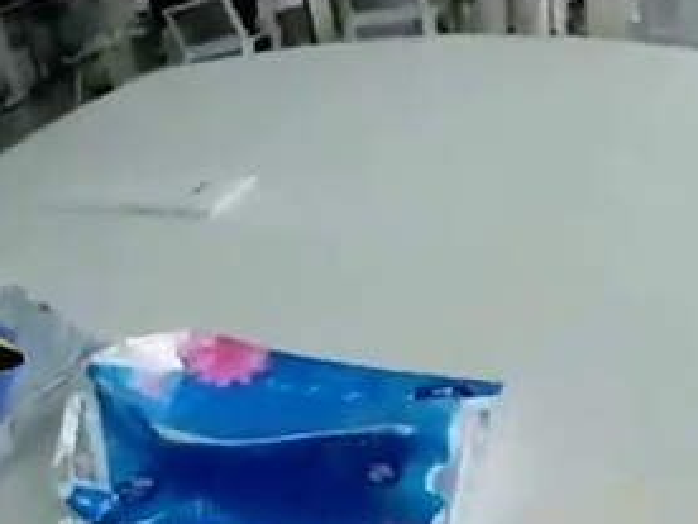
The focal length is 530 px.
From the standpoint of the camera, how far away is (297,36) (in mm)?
3470

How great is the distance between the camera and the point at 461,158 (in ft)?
1.186

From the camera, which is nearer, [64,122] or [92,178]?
[92,178]

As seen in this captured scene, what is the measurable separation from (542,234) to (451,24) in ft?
8.980

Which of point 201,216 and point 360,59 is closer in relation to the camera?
point 201,216

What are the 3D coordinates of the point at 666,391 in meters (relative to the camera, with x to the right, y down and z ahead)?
(0.115, 0.044, 0.165)

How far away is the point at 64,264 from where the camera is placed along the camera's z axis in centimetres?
34.6

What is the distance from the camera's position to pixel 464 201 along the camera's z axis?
308 mm

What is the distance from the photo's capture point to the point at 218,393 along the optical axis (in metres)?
0.174

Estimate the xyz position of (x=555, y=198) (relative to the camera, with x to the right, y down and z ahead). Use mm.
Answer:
(119, -38, 294)

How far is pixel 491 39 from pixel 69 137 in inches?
26.01

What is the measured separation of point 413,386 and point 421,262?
0.304 ft

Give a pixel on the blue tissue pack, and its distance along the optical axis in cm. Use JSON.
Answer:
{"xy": [271, 472], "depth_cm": 14.2}

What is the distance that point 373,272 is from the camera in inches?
10.29

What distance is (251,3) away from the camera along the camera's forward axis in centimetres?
287.9

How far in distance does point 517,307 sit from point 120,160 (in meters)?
0.467

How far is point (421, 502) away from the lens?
0.130 m

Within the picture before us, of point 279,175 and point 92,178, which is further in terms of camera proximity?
point 92,178
